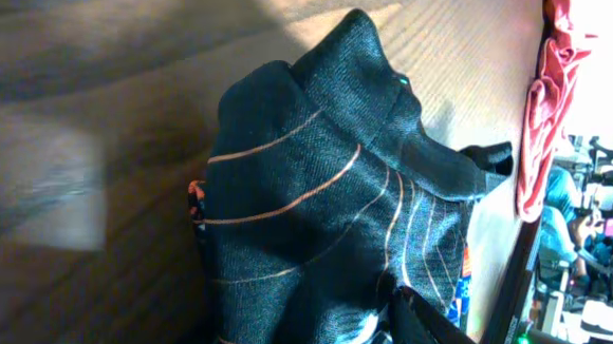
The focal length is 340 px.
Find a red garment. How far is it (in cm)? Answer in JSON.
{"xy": [565, 50], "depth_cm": 39.3}
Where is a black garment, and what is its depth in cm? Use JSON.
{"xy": [335, 197], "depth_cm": 7.0}
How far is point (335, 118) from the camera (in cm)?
6.9
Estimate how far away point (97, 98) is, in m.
0.062
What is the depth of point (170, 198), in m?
0.075
